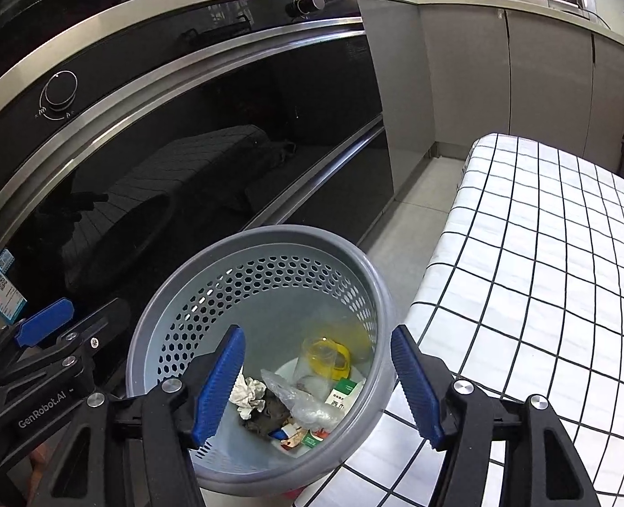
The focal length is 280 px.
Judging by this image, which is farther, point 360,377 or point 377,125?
point 377,125

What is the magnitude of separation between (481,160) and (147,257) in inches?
19.76

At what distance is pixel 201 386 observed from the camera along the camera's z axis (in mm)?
76

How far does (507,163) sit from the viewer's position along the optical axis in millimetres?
321

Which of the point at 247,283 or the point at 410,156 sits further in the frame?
the point at 410,156

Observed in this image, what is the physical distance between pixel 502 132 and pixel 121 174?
124.7 centimetres

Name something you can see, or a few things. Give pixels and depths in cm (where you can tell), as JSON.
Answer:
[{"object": "white checked cloth", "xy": [563, 275]}, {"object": "basket", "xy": [271, 235], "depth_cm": 30.5}]

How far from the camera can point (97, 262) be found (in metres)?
0.276

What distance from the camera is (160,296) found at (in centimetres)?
27.9

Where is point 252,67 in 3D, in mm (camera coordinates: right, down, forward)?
(-96, -296, 359)

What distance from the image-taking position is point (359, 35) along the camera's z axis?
0.518 metres

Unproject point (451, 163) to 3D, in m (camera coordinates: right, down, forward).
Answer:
(0.631, -0.418, 1.102)

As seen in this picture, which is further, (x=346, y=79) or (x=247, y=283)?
(x=346, y=79)

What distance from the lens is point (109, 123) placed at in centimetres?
23.9

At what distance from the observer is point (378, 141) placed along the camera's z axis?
720mm

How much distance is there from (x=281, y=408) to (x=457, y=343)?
27.9 cm

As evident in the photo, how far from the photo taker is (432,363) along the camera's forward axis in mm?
84

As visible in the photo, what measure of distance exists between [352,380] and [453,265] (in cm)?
26.0
